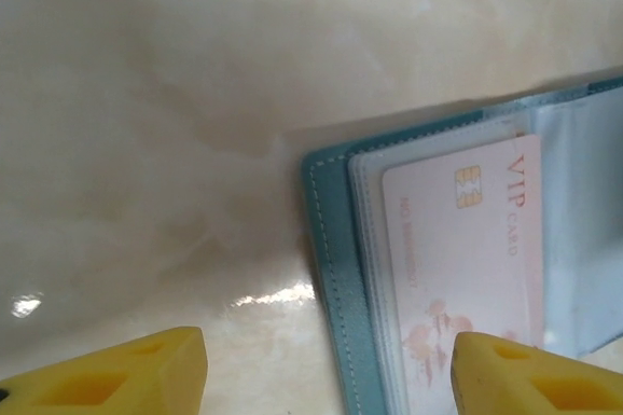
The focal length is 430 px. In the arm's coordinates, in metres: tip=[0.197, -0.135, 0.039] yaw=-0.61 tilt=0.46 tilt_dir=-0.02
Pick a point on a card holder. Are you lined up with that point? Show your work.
Card holder: at (609, 148)
Where the gripper would land: (291, 298)
Error right in the picture: about 0.110 m
Error up in the picture: about 0.039 m
Picture right, in the arm's axes = (cos(yaw), sin(yaw)) = (cos(-0.61), sin(-0.61)) = (0.820, -0.573)
Picture up, in the arm's axes = (-sin(yaw), cos(yaw)) = (0.573, 0.820)
Move = error right * picture right + error up * picture up = 0.110 * (0.820, -0.573) + 0.039 * (0.573, 0.820) = (0.113, -0.031) m
New position = tip + move = (0.197, -0.135) + (0.113, -0.031) = (0.310, -0.166) m
Length of the move = sqrt(0.113^2 + (-0.031)^2) = 0.117 m
Lined up (within 0.02 m)? 0.117 >= 0.02, so no
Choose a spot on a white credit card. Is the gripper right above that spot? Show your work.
White credit card: at (464, 210)
Where the gripper would land: (291, 298)
Error right in the picture: about 0.051 m
Error up in the picture: about 0.022 m
Picture right, in the arm's axes = (cos(yaw), sin(yaw)) = (cos(-0.61), sin(-0.61)) = (0.820, -0.573)
Picture up, in the arm's axes = (-sin(yaw), cos(yaw)) = (0.573, 0.820)
Move = error right * picture right + error up * picture up = 0.051 * (0.820, -0.573) + 0.022 * (0.573, 0.820) = (0.054, -0.011) m
New position = tip + move = (0.197, -0.135) + (0.054, -0.011) = (0.251, -0.146) m
Length of the move = sqrt(0.054^2 + (-0.011)^2) = 0.055 m
Lined up (within 0.02 m)? 0.055 >= 0.02, so no
